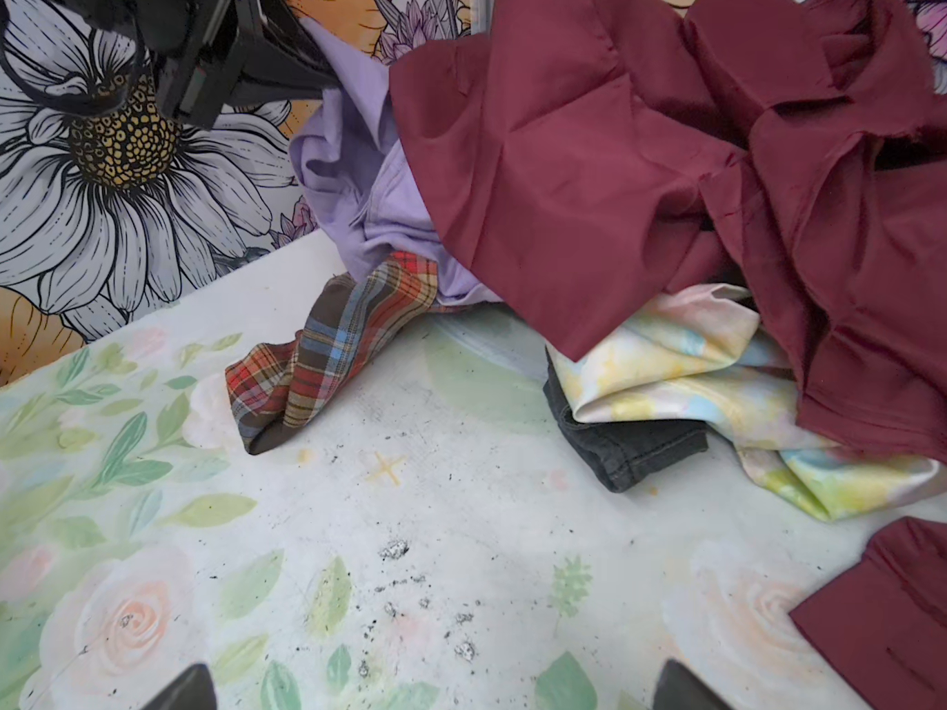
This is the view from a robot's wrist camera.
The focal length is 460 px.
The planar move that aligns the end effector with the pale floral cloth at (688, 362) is 13.4 cm to the right and 0.6 cm up.
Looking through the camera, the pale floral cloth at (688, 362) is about 23.8 cm away.
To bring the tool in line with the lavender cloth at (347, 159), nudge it left.
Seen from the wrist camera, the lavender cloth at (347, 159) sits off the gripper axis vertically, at 9.7 cm up.
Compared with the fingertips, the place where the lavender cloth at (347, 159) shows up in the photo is higher.
